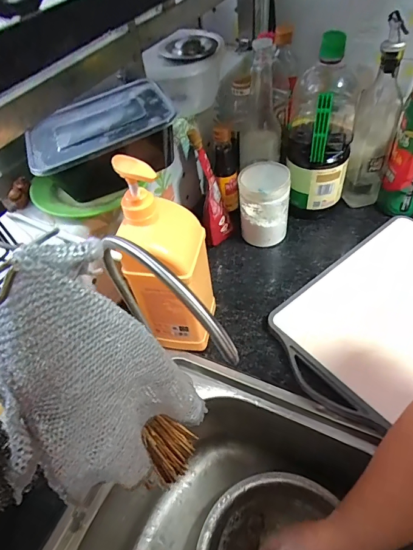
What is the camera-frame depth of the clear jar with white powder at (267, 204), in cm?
63.9
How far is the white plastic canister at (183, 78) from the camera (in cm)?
56.4
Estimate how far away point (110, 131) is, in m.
0.404
